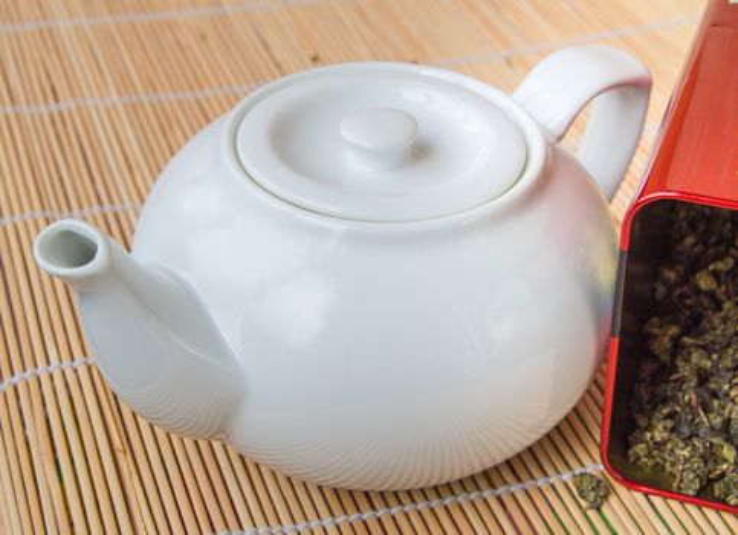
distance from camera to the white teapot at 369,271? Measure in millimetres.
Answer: 405 mm.
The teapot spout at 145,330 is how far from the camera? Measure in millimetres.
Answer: About 402 mm.
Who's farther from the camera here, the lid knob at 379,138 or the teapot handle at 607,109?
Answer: I'd go with the teapot handle.
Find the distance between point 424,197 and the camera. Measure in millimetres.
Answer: I'd estimate 412 mm.
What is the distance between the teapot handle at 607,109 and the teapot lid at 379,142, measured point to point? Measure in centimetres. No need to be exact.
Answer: 11 cm or so.
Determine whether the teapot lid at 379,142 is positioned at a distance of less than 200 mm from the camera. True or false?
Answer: false
